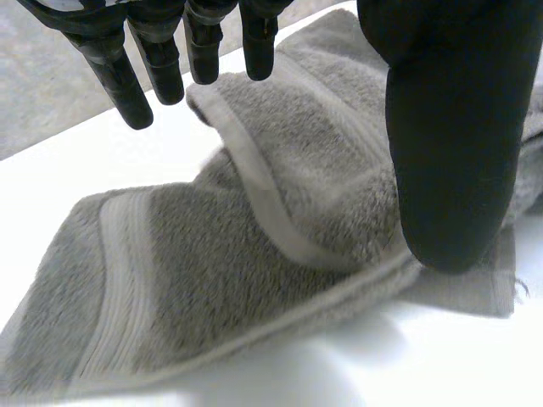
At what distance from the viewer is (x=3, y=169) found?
556 mm

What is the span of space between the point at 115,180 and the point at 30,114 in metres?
0.272

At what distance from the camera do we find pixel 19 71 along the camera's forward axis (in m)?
0.563

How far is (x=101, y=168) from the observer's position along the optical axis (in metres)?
0.499

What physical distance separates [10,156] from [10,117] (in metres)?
0.068

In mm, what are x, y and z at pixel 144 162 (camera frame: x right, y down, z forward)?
(-189, -65, 492)

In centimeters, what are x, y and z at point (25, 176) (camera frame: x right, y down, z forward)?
(-39.0, -4.7, 52.2)

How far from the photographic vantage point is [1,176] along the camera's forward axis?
53.6 cm

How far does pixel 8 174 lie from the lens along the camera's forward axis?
21.25 inches

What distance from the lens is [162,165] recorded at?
478 mm

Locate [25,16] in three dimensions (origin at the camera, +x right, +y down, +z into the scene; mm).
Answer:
(-405, -313, 545)

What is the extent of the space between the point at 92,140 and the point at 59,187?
12.2cm

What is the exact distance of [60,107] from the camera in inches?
24.18

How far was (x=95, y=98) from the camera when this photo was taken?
2.112 feet

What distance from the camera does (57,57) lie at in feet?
1.924
